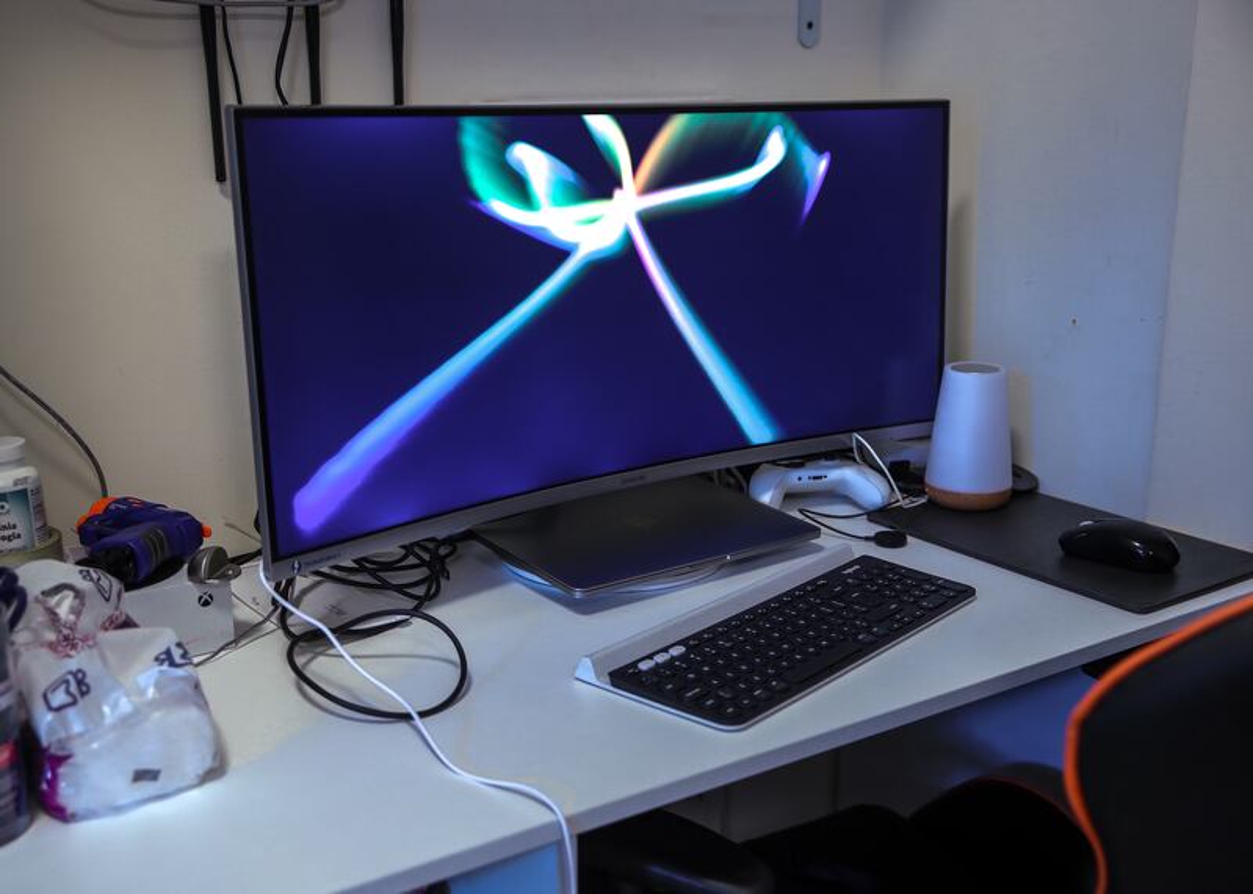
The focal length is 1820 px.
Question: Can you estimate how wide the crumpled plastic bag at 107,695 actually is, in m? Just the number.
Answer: 0.12

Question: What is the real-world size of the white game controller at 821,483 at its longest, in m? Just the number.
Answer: 0.14

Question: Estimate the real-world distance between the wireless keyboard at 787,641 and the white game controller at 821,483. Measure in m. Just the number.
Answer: 0.37

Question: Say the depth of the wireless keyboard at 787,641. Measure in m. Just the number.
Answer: 1.51

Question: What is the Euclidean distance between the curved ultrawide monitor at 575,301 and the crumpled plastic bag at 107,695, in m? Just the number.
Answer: 0.56

